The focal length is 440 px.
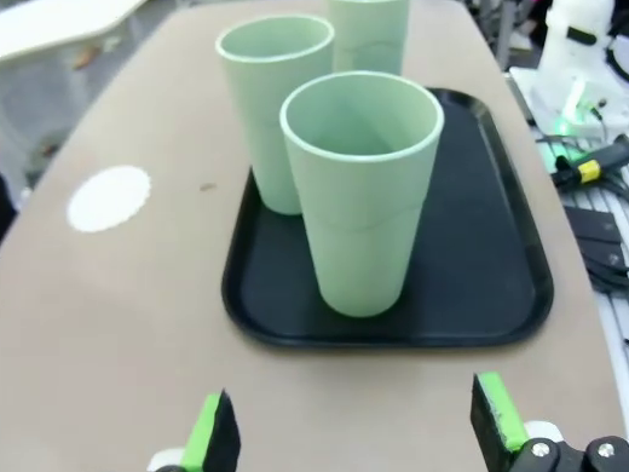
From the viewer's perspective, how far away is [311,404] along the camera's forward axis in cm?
28.7

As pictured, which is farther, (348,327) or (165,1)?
(165,1)

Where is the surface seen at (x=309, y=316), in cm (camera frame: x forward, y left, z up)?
(33.1, 0.4, -6.1)

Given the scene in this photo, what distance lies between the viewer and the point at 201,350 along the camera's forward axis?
1.050 ft

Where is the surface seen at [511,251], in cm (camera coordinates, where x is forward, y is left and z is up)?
(35.6, -16.9, -1.3)

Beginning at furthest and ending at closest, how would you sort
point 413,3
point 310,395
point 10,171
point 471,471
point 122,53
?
point 122,53 > point 10,171 > point 413,3 > point 310,395 > point 471,471

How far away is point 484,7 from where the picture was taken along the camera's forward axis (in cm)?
211.6

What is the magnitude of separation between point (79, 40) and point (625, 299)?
3.973ft

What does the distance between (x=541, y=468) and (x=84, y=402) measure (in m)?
0.322

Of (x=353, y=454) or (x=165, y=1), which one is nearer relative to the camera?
(x=353, y=454)

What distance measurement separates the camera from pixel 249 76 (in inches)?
11.34

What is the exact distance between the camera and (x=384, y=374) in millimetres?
297

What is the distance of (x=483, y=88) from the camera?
0.531 m

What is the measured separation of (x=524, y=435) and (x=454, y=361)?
21.0 centimetres

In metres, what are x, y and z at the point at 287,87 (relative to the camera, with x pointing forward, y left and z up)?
(0.293, 0.019, 0.102)

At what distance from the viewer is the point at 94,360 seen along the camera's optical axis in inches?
12.50

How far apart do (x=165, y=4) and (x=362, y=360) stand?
408.9cm

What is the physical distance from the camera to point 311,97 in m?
0.251

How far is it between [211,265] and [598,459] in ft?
1.092

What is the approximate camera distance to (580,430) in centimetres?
24.9

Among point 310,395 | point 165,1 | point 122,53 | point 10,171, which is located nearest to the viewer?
point 310,395

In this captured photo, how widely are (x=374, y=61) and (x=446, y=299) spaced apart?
231 millimetres

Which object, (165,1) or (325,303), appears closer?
(325,303)
